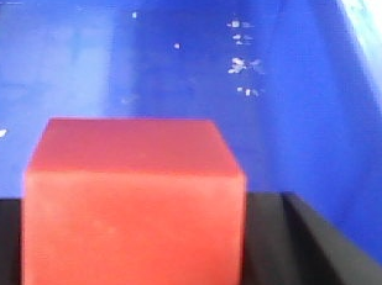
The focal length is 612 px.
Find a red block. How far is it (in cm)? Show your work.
Position in the image: (132, 248)
Edges: (21, 247), (243, 247)
Apparent size = 243 - 21 = 222 px
Real size ≈ 3.5 cm
Depth = focal length · real size / apparent size = 612 · 3.5 / 222 = 9.6 cm
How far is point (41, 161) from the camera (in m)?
0.097
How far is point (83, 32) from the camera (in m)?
0.574
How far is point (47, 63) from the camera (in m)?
0.538
